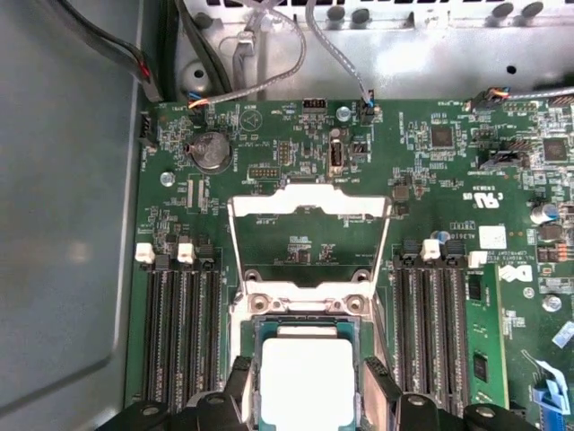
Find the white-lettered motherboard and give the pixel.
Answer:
(430, 180)

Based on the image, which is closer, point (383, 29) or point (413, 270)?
point (413, 270)

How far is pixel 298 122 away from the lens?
7.56 inches

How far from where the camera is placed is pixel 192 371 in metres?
0.17

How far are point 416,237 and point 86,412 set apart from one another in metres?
0.17

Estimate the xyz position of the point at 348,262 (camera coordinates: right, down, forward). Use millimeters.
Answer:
(31, 22, 180)

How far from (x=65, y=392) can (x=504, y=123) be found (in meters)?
0.24

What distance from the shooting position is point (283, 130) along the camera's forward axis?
7.55 inches

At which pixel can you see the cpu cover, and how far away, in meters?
(305, 202), 0.132 meters

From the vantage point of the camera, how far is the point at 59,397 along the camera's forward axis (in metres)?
0.13

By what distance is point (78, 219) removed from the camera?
14.5 centimetres

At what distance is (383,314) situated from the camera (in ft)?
0.57

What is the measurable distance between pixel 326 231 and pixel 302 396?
0.08 meters

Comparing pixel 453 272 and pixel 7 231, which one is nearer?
pixel 7 231

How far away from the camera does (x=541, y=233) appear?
6.97 inches

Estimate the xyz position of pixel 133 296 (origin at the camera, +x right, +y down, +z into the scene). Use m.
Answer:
(-0.078, 0.039, 0.179)

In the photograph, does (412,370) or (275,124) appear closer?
(412,370)

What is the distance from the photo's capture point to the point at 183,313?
0.579 feet

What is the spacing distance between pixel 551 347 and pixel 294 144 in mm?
162
